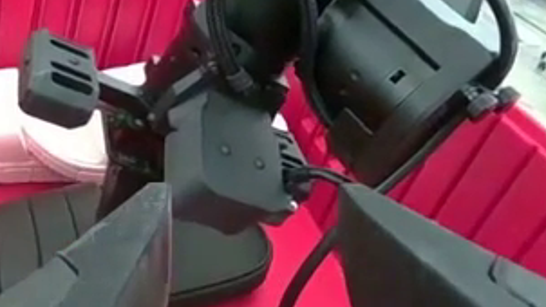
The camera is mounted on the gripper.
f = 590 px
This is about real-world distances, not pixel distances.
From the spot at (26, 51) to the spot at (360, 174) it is 17.0cm.
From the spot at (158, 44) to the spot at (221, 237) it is 18.9cm.
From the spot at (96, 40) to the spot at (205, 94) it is 26.2cm.
